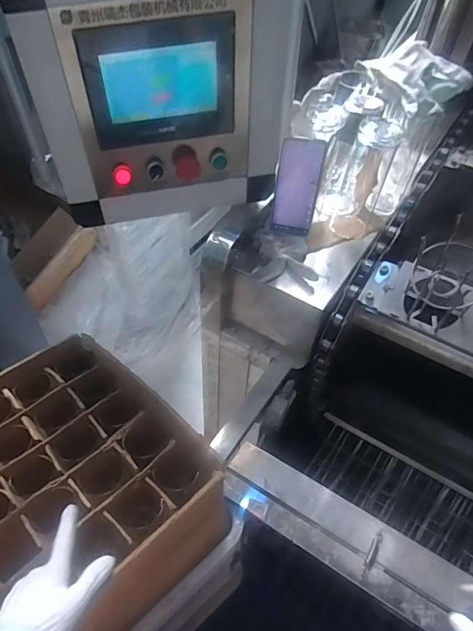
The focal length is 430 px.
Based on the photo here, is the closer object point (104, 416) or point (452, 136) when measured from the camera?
point (104, 416)

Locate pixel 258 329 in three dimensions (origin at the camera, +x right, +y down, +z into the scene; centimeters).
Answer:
(4.2, 3.4, 90.4)

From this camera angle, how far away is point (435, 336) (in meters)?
0.69

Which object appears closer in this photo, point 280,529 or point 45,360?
point 280,529

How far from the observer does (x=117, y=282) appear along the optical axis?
1769mm

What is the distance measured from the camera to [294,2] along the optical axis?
0.67m

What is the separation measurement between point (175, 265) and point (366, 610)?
155.8 cm

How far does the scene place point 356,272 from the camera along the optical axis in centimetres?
78.5

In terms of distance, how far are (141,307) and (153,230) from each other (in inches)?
15.27

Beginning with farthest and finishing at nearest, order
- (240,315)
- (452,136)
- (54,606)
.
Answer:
(452,136), (240,315), (54,606)

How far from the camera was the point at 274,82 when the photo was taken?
69.8 cm

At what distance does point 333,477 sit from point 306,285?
0.49 m

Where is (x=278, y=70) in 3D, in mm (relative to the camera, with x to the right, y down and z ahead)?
(58, -351, 687)

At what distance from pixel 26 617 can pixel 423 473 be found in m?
0.82

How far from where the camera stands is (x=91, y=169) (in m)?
0.70

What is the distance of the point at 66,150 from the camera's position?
0.68 meters

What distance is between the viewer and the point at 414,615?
58.1 cm

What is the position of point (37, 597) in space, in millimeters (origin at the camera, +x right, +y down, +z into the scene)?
(-201, 284, 394)

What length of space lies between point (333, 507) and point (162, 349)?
153.9cm

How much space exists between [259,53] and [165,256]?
4.790ft

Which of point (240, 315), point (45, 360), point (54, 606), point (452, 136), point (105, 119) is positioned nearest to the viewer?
point (54, 606)

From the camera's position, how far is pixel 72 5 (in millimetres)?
561

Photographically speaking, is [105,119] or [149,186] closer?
[105,119]
